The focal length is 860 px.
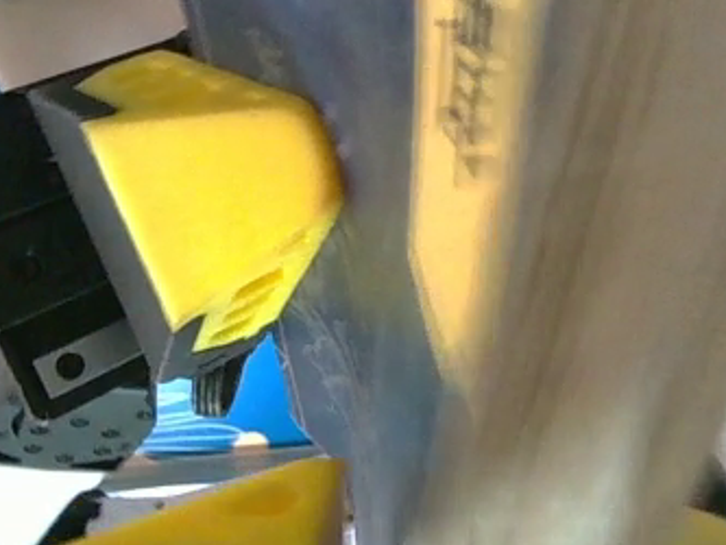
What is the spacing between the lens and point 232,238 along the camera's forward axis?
4.83 inches

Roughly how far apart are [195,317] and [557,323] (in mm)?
88

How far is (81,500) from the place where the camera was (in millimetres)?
503

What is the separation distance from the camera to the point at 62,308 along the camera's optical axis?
183mm

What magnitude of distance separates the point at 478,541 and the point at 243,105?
76 millimetres

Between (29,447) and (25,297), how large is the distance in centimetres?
15.6

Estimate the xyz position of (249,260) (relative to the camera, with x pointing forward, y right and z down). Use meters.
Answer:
(0.123, -0.016, -0.002)

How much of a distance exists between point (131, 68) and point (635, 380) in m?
0.119

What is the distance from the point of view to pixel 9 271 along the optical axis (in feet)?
0.568

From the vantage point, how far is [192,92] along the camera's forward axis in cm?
12.9

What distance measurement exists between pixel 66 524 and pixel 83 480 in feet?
0.563

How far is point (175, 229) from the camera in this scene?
0.124 metres

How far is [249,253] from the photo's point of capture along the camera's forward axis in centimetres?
12.3

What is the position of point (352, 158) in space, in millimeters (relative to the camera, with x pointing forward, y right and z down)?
(110, -1, -15)

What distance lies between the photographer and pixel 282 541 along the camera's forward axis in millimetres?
75

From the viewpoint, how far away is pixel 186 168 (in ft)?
0.399

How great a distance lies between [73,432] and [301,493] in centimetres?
24.0

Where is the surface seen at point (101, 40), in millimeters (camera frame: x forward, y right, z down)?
(180, -55, -49)
